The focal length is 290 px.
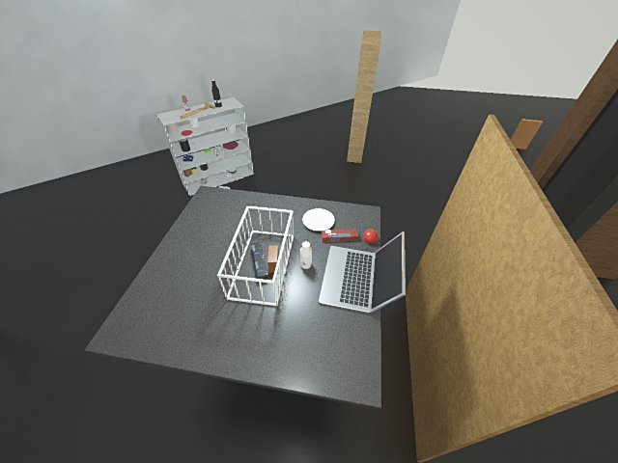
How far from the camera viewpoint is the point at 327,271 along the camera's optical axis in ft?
4.036

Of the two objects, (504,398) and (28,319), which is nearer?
(504,398)

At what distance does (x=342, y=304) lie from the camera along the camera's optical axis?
3.684 feet

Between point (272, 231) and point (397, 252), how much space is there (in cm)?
57.9

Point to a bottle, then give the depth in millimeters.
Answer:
(305, 256), 1190 millimeters

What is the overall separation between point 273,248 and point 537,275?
89.3 centimetres

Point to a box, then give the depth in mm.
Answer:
(260, 260), 1233 mm

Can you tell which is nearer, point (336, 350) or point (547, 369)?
point (547, 369)

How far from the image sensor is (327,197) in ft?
9.235

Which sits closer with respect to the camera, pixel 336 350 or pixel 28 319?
pixel 336 350

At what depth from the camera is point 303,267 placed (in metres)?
1.251

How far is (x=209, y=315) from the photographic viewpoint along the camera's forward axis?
109.6cm

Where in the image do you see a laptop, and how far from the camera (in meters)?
(364, 277), 1.211 meters

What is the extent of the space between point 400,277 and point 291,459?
3.651 ft

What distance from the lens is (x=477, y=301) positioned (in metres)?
1.033

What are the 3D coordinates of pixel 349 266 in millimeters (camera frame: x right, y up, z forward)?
(174, -153, 1249)

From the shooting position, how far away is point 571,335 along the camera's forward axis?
2.029 feet

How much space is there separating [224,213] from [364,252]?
29.12 inches

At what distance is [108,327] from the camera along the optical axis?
1060mm

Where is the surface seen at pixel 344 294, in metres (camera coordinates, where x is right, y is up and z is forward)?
(0.141, -0.254, 1.153)
